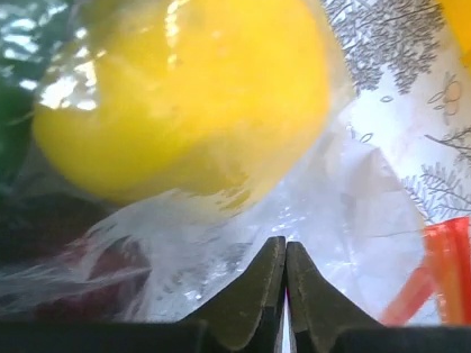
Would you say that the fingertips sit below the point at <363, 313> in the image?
no

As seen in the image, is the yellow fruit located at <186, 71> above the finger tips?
yes

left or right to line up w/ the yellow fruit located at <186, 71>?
left

